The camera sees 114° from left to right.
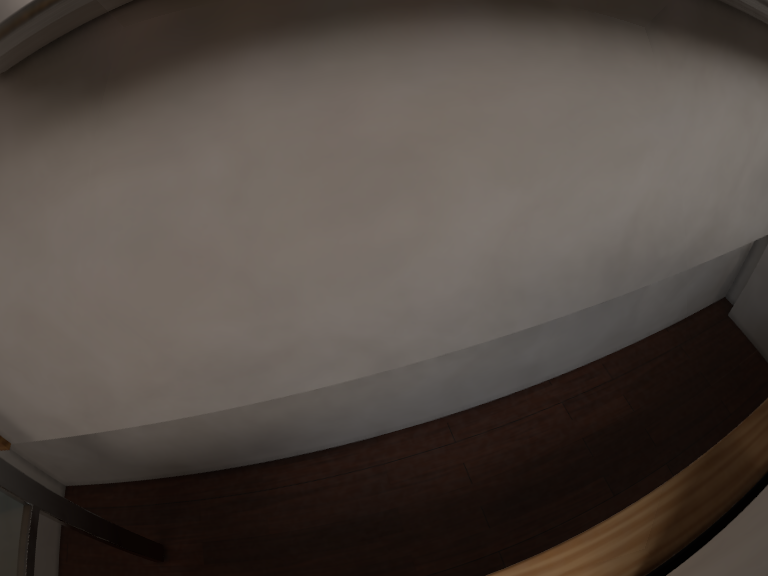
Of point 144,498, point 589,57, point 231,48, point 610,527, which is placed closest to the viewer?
point 231,48

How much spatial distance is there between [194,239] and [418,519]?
5.022ft

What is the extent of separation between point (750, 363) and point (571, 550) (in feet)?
7.689

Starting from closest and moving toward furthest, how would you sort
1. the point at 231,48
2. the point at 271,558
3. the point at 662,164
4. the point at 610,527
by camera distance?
the point at 231,48, the point at 610,527, the point at 662,164, the point at 271,558

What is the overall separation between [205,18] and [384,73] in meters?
0.297

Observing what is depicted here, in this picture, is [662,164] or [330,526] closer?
[662,164]

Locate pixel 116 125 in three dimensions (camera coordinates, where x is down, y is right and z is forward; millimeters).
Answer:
(-263, -433, 481)

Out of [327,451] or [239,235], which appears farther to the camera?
[327,451]

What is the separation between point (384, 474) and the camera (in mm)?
1721

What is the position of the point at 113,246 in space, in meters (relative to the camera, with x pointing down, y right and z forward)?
(-0.080, -0.521, 0.615)

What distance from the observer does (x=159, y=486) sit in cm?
169.8

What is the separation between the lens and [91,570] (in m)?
1.275

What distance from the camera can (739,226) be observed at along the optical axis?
1.161 metres

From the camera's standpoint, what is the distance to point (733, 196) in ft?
3.327

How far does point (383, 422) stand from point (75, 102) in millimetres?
1737

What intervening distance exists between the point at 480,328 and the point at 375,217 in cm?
50.1

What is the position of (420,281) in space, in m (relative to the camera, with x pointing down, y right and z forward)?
(-0.015, 0.084, 0.882)

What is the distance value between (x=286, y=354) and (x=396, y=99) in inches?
25.36

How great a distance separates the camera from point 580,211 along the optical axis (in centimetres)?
86.5

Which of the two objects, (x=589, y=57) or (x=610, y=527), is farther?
(x=610, y=527)

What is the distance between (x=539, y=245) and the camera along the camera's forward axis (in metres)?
0.905

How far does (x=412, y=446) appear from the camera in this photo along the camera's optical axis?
1817mm

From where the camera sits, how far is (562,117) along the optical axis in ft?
2.231
